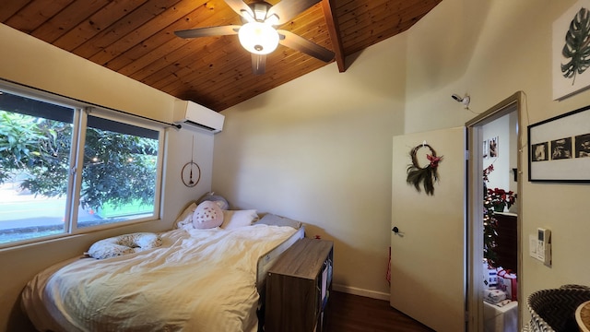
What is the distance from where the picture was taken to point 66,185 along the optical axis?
202 cm

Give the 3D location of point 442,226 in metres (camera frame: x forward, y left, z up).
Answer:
(2.08, -1.39, -0.57)

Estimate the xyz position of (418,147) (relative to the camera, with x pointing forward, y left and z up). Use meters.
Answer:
(2.31, -1.31, 0.20)

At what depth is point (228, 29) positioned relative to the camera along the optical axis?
1.57 meters

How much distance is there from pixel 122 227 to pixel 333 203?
2.44 meters

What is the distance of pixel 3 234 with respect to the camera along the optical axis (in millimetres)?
1685

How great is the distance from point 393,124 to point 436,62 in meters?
0.78

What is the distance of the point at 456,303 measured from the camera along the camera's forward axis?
1.95m

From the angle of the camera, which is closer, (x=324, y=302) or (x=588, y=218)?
(x=588, y=218)

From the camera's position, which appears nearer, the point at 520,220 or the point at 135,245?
the point at 520,220

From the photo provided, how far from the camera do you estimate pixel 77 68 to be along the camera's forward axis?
197cm

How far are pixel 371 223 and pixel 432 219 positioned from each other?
0.76 meters

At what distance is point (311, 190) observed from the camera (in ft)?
9.96

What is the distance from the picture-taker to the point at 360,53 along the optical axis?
2955 millimetres

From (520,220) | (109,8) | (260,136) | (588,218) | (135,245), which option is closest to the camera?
(588,218)

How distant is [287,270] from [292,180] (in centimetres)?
158

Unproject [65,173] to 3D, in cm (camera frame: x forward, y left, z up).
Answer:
(201, 210, -7)

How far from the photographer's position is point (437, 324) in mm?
2074

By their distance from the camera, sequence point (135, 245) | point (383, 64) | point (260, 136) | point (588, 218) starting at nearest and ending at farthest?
point (588, 218), point (135, 245), point (383, 64), point (260, 136)

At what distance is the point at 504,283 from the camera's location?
82.8 inches

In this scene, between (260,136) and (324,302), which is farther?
(260,136)

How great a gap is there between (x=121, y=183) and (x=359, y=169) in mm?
2820

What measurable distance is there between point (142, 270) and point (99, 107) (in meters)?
1.67
